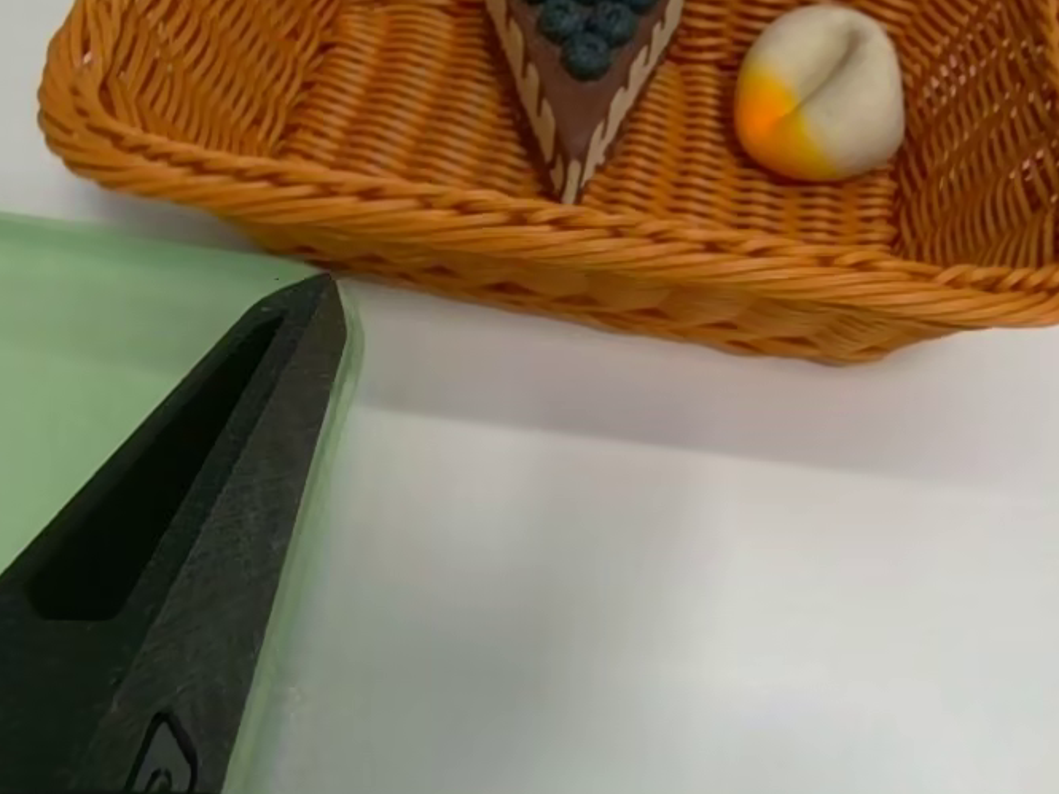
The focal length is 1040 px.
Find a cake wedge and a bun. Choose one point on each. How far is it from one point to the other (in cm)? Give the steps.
Cake wedge: at (578, 51), depth ≈ 33.7 cm
Bun: at (822, 94), depth ≈ 36.5 cm
Gap in the image plane ≈ 8.5 cm
Depth gap = 36.5 - 33.7 = 2.8 cm
Total distance = √(gap in the image plane² + depth gap²) = √(8.5² + 2.8²) = 8.9 cm
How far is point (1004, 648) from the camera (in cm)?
31.6
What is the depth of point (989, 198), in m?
0.335
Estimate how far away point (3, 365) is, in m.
0.315
